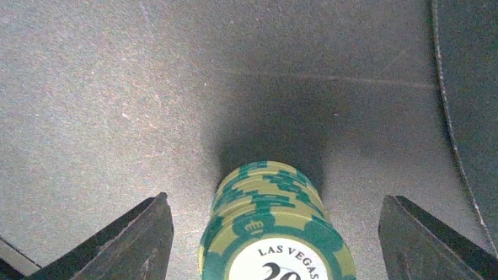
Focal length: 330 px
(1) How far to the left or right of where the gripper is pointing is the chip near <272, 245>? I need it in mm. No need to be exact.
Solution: Left 1 mm
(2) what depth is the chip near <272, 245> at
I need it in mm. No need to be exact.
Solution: 80 mm
